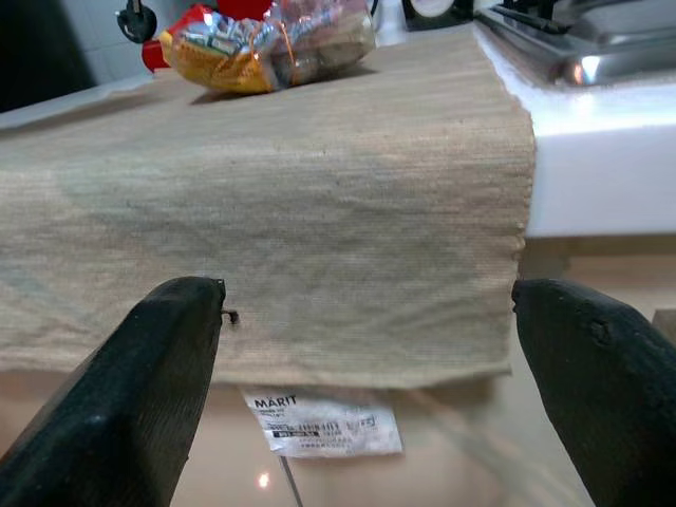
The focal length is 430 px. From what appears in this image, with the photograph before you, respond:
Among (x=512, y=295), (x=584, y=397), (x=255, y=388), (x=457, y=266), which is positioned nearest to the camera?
(x=584, y=397)

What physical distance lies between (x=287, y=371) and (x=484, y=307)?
89 mm

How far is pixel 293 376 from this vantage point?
7.41 inches

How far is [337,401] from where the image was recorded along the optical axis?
0.217 metres

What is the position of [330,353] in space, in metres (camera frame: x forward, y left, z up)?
(0.175, 0.003, -0.044)

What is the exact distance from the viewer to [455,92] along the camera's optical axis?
167 millimetres

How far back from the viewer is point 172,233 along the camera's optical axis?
16.2 centimetres

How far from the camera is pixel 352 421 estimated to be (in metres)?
0.224

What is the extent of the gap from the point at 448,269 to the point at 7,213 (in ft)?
0.594

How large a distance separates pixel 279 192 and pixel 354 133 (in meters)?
0.032

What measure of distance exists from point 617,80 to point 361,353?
139mm

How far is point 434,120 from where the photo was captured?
13.6 centimetres

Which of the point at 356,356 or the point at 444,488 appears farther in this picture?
the point at 444,488

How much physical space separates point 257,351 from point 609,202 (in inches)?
5.61

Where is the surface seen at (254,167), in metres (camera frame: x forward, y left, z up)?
(0.142, 0.028, 0.027)

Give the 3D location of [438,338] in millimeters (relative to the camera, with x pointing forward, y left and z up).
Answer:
(159, -38, -34)

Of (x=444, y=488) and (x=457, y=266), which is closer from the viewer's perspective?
(x=457, y=266)

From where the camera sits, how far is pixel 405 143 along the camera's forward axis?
0.420ft

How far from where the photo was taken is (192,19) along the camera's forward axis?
0.227 m

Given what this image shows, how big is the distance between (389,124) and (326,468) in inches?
8.24

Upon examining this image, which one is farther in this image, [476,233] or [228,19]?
[228,19]

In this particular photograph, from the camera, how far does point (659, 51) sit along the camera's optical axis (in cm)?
14.8

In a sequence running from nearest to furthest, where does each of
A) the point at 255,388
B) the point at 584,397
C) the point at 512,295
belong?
1. the point at 584,397
2. the point at 512,295
3. the point at 255,388
